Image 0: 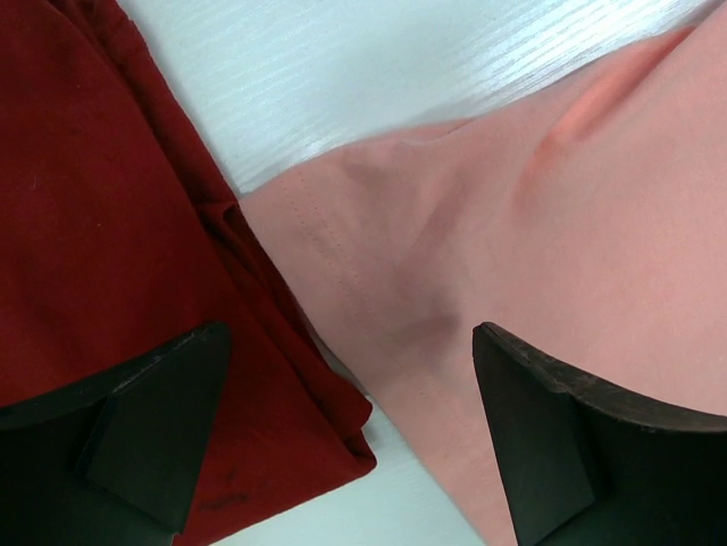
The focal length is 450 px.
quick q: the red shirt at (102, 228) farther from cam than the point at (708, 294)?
no
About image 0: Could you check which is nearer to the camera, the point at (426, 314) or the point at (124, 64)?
point at (124, 64)
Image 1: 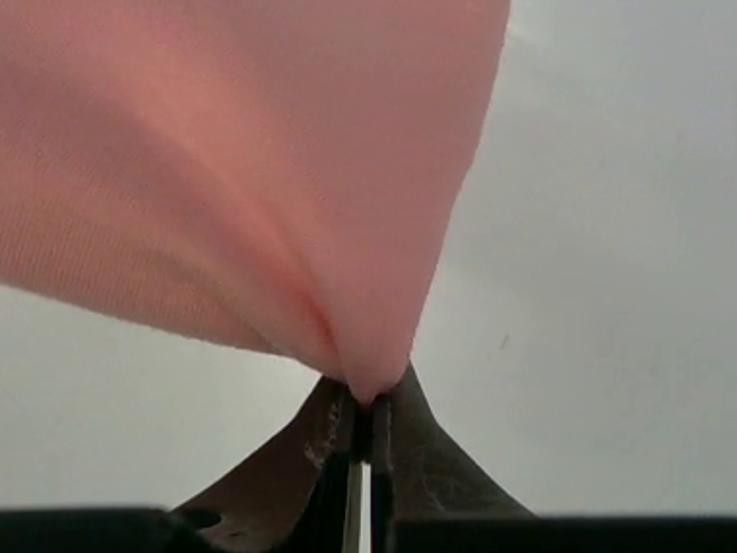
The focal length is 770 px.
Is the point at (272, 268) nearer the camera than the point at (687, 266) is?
yes
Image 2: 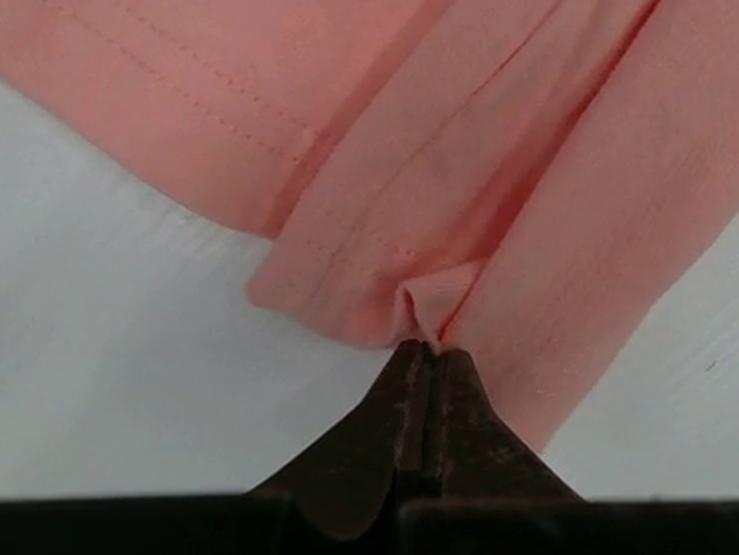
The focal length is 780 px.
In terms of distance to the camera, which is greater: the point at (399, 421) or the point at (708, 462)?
point at (708, 462)
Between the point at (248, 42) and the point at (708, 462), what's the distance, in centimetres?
13.3
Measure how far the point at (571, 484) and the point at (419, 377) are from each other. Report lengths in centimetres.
7.3
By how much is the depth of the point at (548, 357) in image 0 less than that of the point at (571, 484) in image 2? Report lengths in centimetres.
6.9
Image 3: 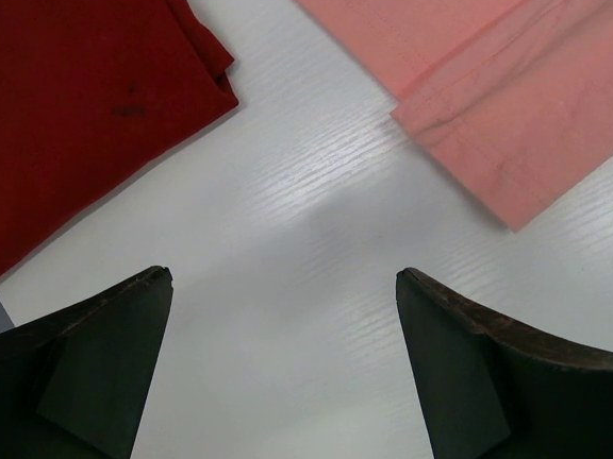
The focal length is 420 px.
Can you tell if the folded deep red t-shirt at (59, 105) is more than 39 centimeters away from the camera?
no
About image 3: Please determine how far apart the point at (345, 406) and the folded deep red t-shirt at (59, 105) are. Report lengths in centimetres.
25.5
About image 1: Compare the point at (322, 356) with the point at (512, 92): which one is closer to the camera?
point at (322, 356)
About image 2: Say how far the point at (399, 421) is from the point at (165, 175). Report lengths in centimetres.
7.9
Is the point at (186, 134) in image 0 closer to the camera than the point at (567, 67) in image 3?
yes
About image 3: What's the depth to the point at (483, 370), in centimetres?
8.0
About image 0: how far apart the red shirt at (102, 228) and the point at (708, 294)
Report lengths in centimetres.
22.3
